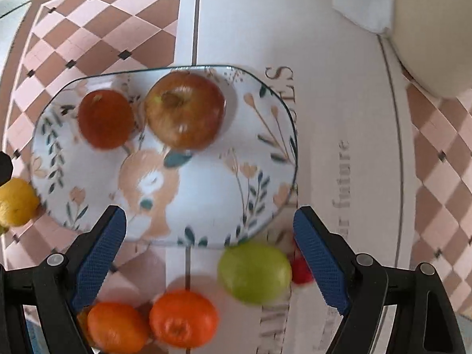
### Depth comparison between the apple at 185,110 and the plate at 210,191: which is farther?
plate

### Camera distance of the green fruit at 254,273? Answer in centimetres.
16.2

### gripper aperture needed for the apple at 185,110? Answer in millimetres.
61

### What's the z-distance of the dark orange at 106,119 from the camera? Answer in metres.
0.193

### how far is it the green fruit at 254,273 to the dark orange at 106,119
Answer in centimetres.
17.0

